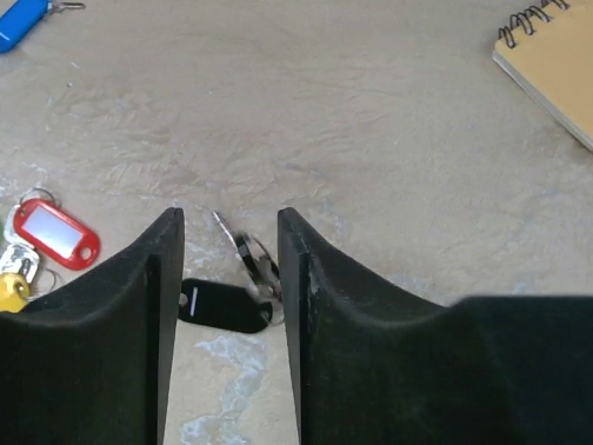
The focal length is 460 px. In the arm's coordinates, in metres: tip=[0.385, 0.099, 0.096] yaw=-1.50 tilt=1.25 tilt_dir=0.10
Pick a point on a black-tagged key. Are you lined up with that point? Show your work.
Black-tagged key: at (214, 304)
Where the gripper would land, going straight down: (247, 259)
Offset right in the image: about -0.017 m
Offset up in the image: about -0.022 m
Image right, in the arm's axes = (cos(yaw), sin(yaw)) = (cos(-1.50), sin(-1.50)) = (0.071, -0.997)
Image up, in the arm's axes = (-sin(yaw), cos(yaw)) = (0.997, 0.071)
Move = offset right * image right + offset up * image up = -0.017 * (0.071, -0.997) + (-0.022) * (0.997, 0.071) = (-0.023, 0.015) m
Target = tip + move = (0.385, 0.099) + (-0.023, 0.015) = (0.362, 0.114) m
Length of the move = sqrt((-0.023)^2 + 0.015^2) = 0.027 m
Lined up (within 0.02 m)? 0.027 >= 0.02, so no
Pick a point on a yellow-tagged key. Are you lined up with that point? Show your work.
Yellow-tagged key: at (5, 294)
Where the gripper would land, going straight down: (247, 259)
Offset right in the image: about -0.119 m
Offset up in the image: about -0.018 m
Image right, in the arm's axes = (cos(yaw), sin(yaw)) = (cos(-1.50), sin(-1.50)) = (0.071, -0.997)
Image up, in the arm's axes = (-sin(yaw), cos(yaw)) = (0.997, 0.071)
Move = offset right * image right + offset up * image up = -0.119 * (0.071, -0.997) + (-0.018) * (0.997, 0.071) = (-0.026, 0.117) m
Target = tip + move = (0.385, 0.099) + (-0.026, 0.117) = (0.359, 0.216) m
Length of the move = sqrt((-0.026)^2 + 0.117^2) = 0.120 m
Lined up (within 0.02 m)? 0.120 >= 0.02, so no
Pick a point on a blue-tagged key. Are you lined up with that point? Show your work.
Blue-tagged key: at (35, 4)
Where the gripper would land, going straight down: (247, 259)
Offset right in the image: about -0.125 m
Offset up in the image: about 0.151 m
Image right, in the arm's axes = (cos(yaw), sin(yaw)) = (cos(-1.50), sin(-1.50)) = (0.071, -0.997)
Image up, in the arm's axes = (-sin(yaw), cos(yaw)) = (0.997, 0.071)
Move = offset right * image right + offset up * image up = -0.125 * (0.071, -0.997) + 0.151 * (0.997, 0.071) = (0.142, 0.135) m
Target = tip + move = (0.385, 0.099) + (0.142, 0.135) = (0.527, 0.234) m
Length of the move = sqrt(0.142^2 + 0.135^2) = 0.196 m
Lined up (within 0.02 m)? 0.196 >= 0.02, so no
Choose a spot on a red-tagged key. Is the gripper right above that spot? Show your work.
Red-tagged key: at (57, 233)
Where the gripper would land, going straight down: (247, 259)
Offset right in the image: about -0.096 m
Offset up in the image: about 0.013 m
Image right, in the arm's axes = (cos(yaw), sin(yaw)) = (cos(-1.50), sin(-1.50)) = (0.071, -0.997)
Image up, in the arm's axes = (-sin(yaw), cos(yaw)) = (0.997, 0.071)
Move = offset right * image right + offset up * image up = -0.096 * (0.071, -0.997) + 0.013 * (0.997, 0.071) = (0.006, 0.097) m
Target = tip + move = (0.385, 0.099) + (0.006, 0.097) = (0.391, 0.196) m
Length of the move = sqrt(0.006^2 + 0.097^2) = 0.097 m
Lined up (within 0.02 m)? 0.097 >= 0.02, so no
